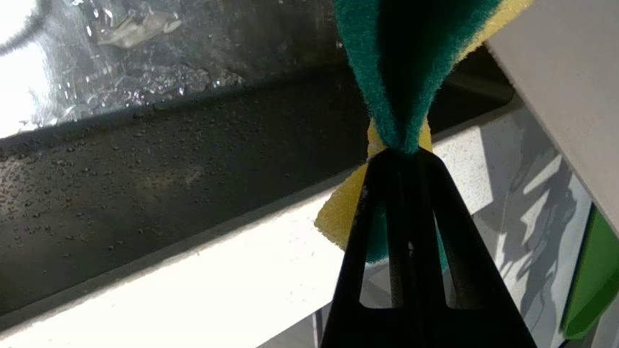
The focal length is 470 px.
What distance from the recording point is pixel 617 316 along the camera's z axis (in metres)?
1.003

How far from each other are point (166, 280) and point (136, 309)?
0.021 m

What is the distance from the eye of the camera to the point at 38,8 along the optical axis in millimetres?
377

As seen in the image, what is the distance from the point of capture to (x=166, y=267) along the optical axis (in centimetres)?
27.0

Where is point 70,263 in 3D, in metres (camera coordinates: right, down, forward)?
(-0.130, 0.049, 0.271)

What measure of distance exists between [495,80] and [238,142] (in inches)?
10.77

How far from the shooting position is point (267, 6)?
0.485m

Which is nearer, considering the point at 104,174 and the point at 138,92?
the point at 104,174

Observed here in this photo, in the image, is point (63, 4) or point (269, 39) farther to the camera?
point (269, 39)

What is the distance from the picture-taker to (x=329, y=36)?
54.0 centimetres

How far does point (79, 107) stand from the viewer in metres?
0.413

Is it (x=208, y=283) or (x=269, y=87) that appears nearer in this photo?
(x=208, y=283)

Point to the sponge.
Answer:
(413, 28)

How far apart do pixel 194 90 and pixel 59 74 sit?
0.112m

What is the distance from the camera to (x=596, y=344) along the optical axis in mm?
1050

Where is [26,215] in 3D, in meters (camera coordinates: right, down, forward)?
(-0.175, 0.026, 0.312)

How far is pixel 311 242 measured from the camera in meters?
0.333

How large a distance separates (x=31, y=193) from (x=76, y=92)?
10.9 centimetres
